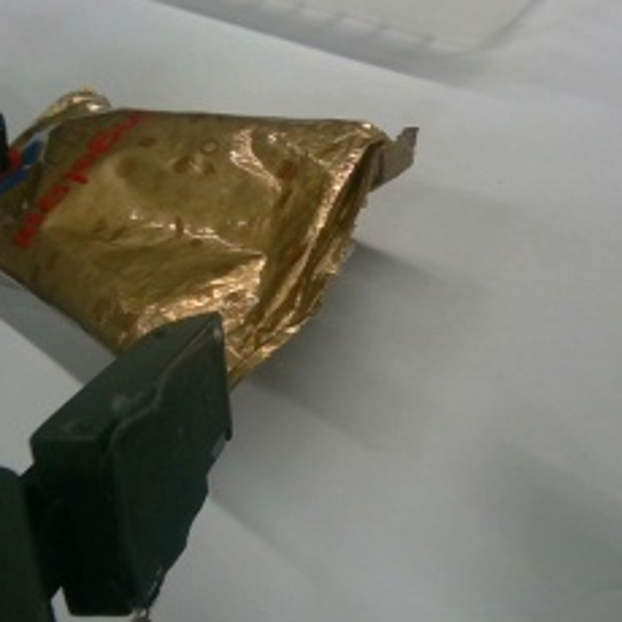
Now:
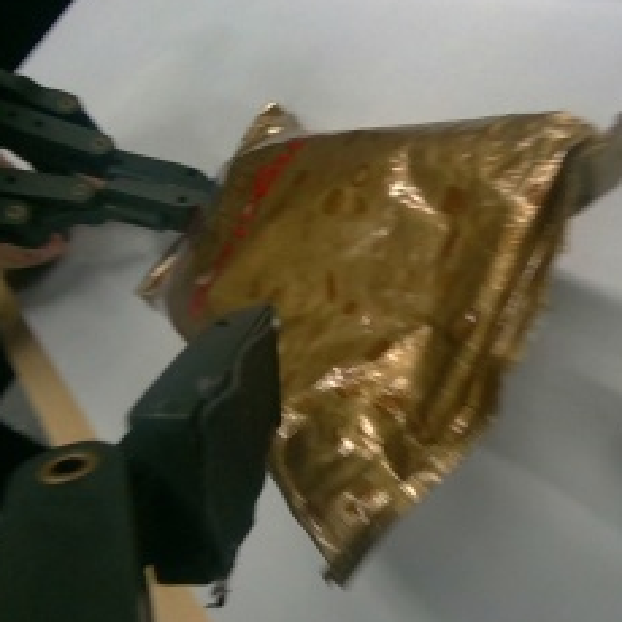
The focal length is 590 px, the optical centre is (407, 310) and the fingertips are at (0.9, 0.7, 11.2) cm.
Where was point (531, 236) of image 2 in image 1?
[343, 197]
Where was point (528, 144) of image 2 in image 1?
[344, 138]
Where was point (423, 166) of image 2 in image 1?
[263, 145]
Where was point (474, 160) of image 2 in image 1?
[304, 144]
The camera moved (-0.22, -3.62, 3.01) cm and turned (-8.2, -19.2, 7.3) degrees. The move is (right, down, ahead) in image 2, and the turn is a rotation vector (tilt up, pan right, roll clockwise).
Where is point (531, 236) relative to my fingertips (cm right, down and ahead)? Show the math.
In image 1: (343, 197)
Lens distortion: small
With the camera's turn undone = (343, 197) rotated by (8.2, 19.2, -7.3) degrees = (524, 100)
Shift in y = 100 - 236 = -136 px
Pixels from centre = 100 - 310 = -210 px
Depth = (focal length * move down - pixels from centre * move ahead) / shift = (590 * (-3.62) - (-210) * 3.01) / (-136) = (-2135.8 - (-632.1)) / (-136) = -1503.7 / (-136) = 11.1 cm
Right of the camera = (x - centre x) * depth / focal length = (531 - 407) * 11.1 / 590 = 2.3 cm
Down from the camera = (y - centre y) * depth / focal length = (236 - 310) * 11.1 / 590 = -1.4 cm
Offset = (right, down, depth) - fingertips = (2.3, -1.4, 11.1) - (0.9, 0.7, 11.2) = (1.4, -2.1, -0.1) cm
Between the fingers? no
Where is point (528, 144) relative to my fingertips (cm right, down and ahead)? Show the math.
In image 1: (344, 138)
Lens distortion: small
With the camera's turn undone = (344, 138) rotated by (8.2, 19.2, -7.3) degrees = (517, 35)
Shift in y = 35 - 144 = -109 px
Pixels from centre = 35 - 310 = -275 px
Depth = (focal length * move down - pixels from centre * move ahead) / shift = (590 * (-3.62) - (-275) * 3.01) / (-109) = (-2135.8 - (-827.75)) / (-109) = -1308.05 / (-109) = 12.0 cm
Right of the camera = (x - centre x) * depth / focal length = (528 - 407) * 12.0 / 590 = 2.5 cm
Down from the camera = (y - centre y) * depth / focal length = (144 - 310) * 12.0 / 590 = -3.4 cm
Offset = (right, down, depth) - fingertips = (2.5, -3.4, 12.0) - (0.9, 0.7, 11.2) = (1.6, -4.1, 0.8) cm
Between the fingers? no
